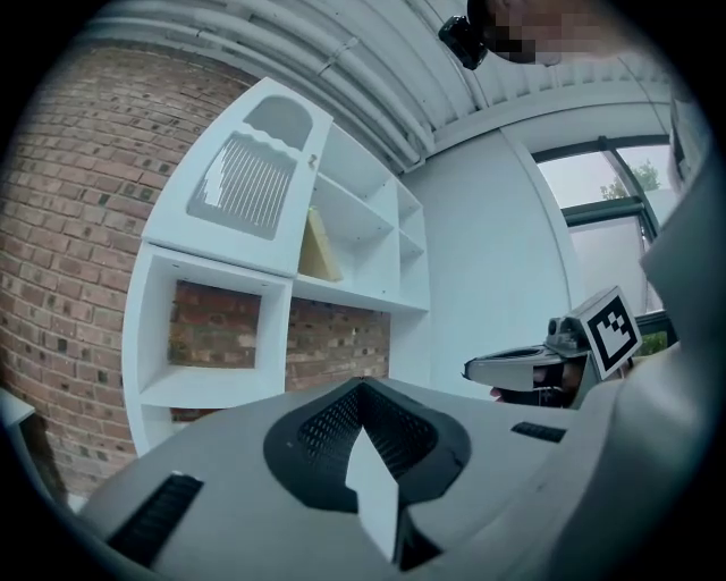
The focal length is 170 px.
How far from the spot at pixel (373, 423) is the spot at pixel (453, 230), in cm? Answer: 128.5 cm
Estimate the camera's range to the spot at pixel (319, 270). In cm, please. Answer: 47.0 cm
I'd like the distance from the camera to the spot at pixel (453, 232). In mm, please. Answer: 1088 mm
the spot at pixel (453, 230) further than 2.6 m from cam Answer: no
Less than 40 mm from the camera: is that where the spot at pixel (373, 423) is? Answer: no
